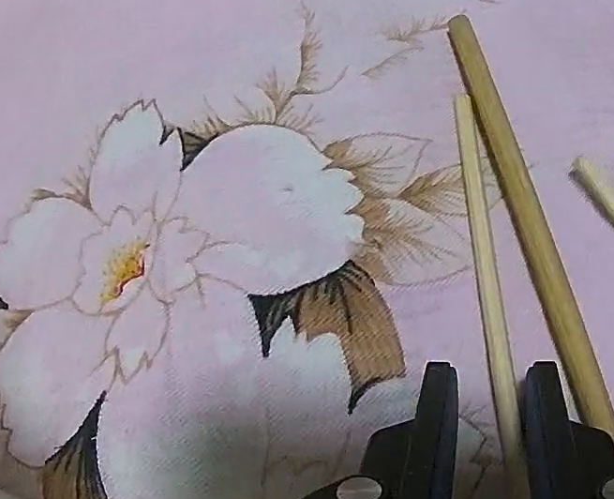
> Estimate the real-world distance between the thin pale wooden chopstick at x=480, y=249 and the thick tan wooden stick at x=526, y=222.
1.4 cm.
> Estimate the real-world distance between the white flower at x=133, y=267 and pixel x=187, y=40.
7.9 cm.
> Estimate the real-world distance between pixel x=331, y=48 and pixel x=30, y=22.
11.7 cm.
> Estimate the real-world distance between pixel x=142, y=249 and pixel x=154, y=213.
1.0 cm.
